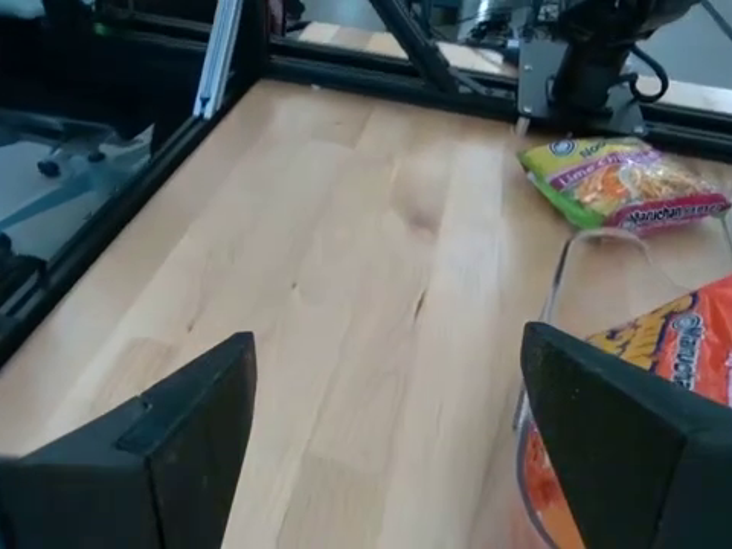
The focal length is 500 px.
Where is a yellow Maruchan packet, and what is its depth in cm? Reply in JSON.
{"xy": [607, 180], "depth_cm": 38.6}
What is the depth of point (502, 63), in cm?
60.2
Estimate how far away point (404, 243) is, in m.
0.38
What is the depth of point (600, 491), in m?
0.08
